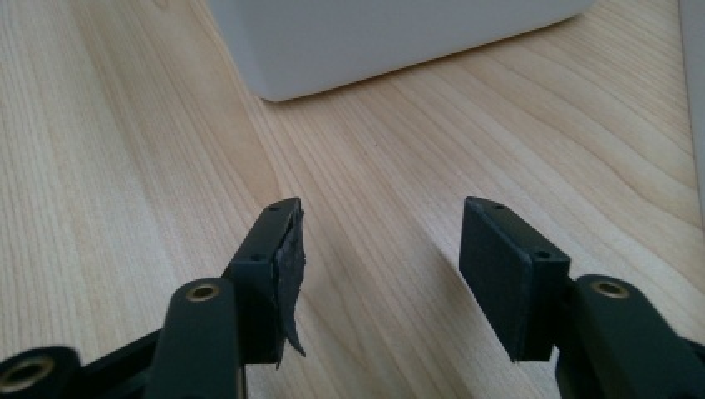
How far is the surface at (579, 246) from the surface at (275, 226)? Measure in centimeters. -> They're about 9.3 cm apart.
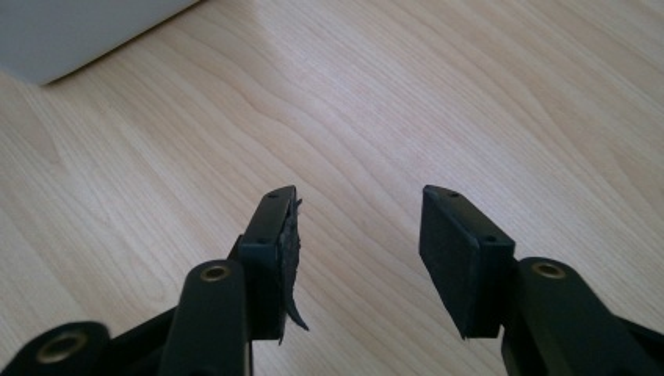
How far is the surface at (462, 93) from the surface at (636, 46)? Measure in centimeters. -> They're about 11.2 cm apart.
